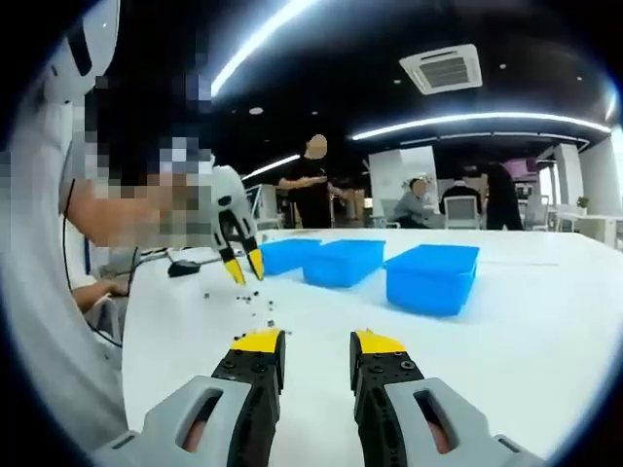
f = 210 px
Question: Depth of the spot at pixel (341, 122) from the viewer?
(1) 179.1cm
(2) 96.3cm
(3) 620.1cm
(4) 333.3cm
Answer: 4

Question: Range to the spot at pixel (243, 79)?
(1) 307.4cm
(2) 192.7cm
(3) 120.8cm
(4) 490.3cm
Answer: 2

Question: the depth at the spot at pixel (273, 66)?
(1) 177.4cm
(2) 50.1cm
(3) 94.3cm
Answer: 1

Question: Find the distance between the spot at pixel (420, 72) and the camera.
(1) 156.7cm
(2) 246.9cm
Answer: 1

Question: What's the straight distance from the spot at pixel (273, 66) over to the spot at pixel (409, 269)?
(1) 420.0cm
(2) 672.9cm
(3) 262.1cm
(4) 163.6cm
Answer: 3

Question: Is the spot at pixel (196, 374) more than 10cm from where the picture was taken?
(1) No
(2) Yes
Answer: 2

